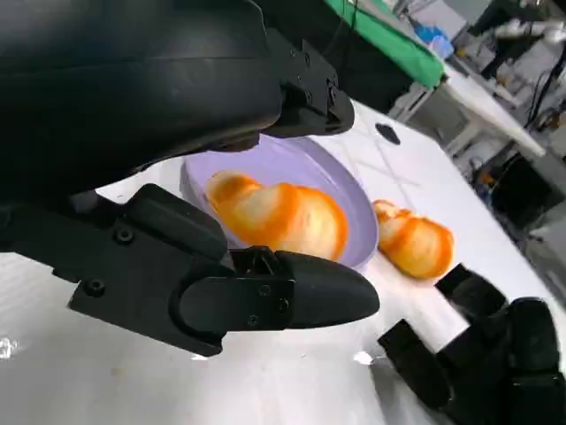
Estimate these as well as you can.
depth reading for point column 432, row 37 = 1100 mm.
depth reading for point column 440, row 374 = 227 mm.
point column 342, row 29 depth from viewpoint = 785 mm.
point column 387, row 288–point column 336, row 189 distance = 122 mm.
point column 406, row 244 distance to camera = 353 mm.
